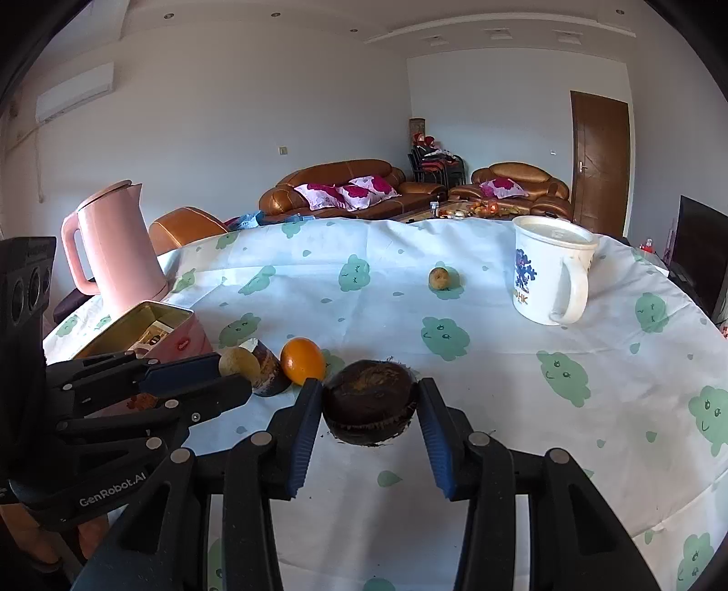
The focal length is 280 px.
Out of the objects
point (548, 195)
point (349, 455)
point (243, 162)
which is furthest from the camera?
point (548, 195)

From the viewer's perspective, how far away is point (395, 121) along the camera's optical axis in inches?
140.55

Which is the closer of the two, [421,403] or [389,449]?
[421,403]

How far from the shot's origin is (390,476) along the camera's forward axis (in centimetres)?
14.5

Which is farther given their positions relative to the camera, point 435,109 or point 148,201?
point 435,109

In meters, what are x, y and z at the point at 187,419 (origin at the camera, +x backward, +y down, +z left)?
(-0.102, 0.049, 0.083)

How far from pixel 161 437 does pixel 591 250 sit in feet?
1.10

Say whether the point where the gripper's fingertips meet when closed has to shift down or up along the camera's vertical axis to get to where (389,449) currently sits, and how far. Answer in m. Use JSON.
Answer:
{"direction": "down", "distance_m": 0.050}

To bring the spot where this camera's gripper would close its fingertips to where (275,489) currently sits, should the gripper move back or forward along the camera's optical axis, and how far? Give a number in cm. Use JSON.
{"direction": "back", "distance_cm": 6.6}

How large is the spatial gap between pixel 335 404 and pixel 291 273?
316 millimetres

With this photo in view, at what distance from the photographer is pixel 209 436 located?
172 millimetres

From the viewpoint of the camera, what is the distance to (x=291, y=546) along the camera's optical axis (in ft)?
0.35

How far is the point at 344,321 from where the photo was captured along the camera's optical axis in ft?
0.95

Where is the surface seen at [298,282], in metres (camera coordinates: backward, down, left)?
(-0.377, -0.043, 0.095)

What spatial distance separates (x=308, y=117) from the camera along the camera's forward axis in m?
2.59

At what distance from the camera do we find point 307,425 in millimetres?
89

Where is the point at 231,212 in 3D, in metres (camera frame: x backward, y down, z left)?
(-2.382, -0.987, 1.328)

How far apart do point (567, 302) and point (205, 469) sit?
0.28m

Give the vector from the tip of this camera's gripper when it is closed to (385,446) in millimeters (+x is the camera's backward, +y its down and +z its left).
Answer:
(-35, 49, -11)

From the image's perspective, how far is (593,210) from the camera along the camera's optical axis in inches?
107.84

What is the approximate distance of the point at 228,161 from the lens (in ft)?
7.08

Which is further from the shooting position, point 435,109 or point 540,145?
point 435,109

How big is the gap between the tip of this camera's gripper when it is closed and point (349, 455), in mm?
63

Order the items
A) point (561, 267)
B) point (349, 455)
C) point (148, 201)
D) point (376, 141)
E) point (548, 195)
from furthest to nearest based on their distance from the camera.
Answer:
point (376, 141), point (548, 195), point (148, 201), point (561, 267), point (349, 455)

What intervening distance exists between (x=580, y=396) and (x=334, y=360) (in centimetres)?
21.2

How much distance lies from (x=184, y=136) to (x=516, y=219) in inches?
108.70

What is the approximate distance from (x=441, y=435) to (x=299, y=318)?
246 mm
